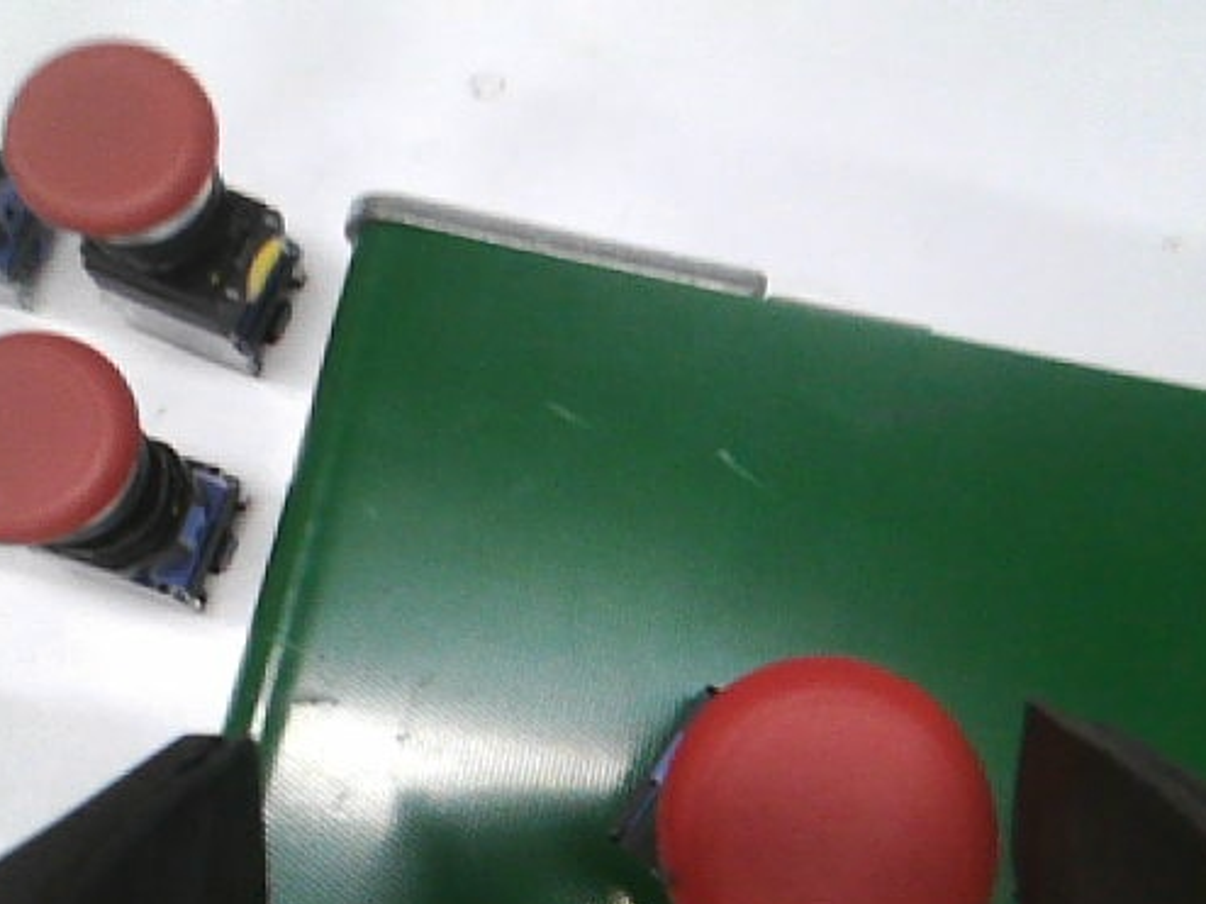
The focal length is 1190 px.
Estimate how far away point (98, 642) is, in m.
0.275
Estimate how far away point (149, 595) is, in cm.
26.8
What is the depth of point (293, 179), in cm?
30.0
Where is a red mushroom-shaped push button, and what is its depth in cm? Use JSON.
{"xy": [827, 829], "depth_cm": 12.3}
